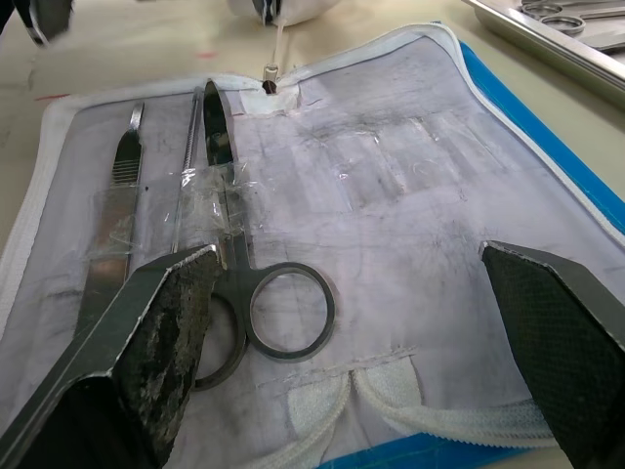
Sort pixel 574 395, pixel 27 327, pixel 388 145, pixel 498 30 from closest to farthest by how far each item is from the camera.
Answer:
pixel 574 395 < pixel 27 327 < pixel 388 145 < pixel 498 30

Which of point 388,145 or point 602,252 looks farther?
point 388,145

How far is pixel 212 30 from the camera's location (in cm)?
21.7

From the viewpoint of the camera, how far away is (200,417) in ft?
0.27

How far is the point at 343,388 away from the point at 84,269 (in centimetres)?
7.6

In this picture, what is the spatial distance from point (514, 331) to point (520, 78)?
0.436 feet

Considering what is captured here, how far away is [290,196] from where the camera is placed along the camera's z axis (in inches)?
4.73

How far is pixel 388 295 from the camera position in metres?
0.10

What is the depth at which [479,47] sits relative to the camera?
0.630 ft

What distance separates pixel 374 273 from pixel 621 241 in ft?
0.22

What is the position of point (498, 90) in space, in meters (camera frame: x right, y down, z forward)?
(0.078, -0.059, 0.158)

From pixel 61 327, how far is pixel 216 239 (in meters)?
0.04

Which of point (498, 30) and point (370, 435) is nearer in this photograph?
point (370, 435)

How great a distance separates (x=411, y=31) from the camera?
0.18m

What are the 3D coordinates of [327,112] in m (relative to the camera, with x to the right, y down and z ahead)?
(0.006, -0.046, 0.148)

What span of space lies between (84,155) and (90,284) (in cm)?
6.1

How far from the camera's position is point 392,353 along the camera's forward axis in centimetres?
8.8

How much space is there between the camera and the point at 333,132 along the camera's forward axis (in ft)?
0.46

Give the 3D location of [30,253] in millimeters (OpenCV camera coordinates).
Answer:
(-81, 6, 109)

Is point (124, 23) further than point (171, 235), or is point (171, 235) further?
point (124, 23)

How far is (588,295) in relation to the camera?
6.6 cm

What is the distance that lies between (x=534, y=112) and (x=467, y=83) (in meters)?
0.03

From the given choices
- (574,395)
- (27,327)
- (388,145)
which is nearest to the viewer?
(574,395)
